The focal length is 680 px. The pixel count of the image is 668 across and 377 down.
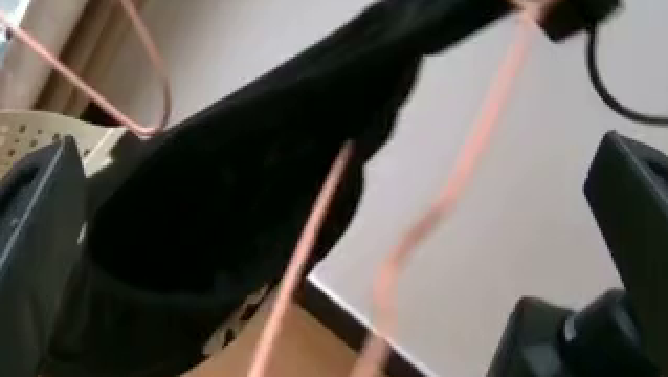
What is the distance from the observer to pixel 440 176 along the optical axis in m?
1.554

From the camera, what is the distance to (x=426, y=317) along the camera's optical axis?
1.771 meters

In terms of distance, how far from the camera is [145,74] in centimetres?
168.3

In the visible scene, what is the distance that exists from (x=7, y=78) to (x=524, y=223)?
1192mm

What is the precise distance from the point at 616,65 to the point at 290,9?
69.4 centimetres

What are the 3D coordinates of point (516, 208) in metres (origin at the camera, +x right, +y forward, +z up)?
(0.414, 1.578, -0.044)

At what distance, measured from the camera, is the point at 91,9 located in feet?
4.371

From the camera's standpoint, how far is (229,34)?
1594 millimetres

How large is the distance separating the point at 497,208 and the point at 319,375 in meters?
0.622

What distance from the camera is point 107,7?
133.9 centimetres

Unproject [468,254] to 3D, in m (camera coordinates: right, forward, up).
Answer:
(0.321, 1.659, -0.157)

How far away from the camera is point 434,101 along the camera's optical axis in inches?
59.63

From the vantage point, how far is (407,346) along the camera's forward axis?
1821mm

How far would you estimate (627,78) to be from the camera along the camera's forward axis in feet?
4.581

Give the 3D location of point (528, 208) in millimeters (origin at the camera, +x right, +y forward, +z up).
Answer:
(440, 1568, -44)
